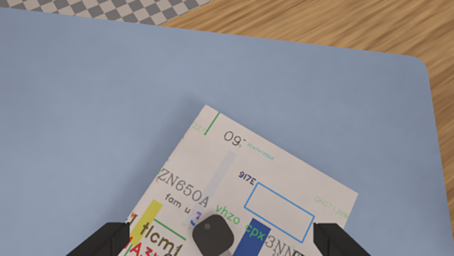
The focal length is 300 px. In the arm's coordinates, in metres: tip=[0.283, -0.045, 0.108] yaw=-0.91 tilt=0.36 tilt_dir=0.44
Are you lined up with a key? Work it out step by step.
Key: pixel (213, 237)
Spot straight below the gripper: (215, 232)
Gap right in the picture ≈ -0.002 m
Gap up in the picture ≈ -0.002 m
Picture right, in the arm's axes = (cos(yaw), sin(yaw)) = (cos(-0.91), sin(-0.91)) = (0.614, -0.790)
Picture up, in the arm's axes = (-sin(yaw), cos(yaw)) = (0.790, 0.614)
Move = gap right × picture right + gap up × picture up = -0.002 × (0.614, -0.790) + (-0.002) × (0.790, 0.614) = (-0.003, 0.000) m
Target = tip + move = (0.283, -0.045) + (-0.003, 0.000) = (0.280, -0.045) m
Distance to move = √((-0.003)² + 0.000²) = 0.003 m
Lined up (within 0.02 m)? 0.003 < 0.02, so yes
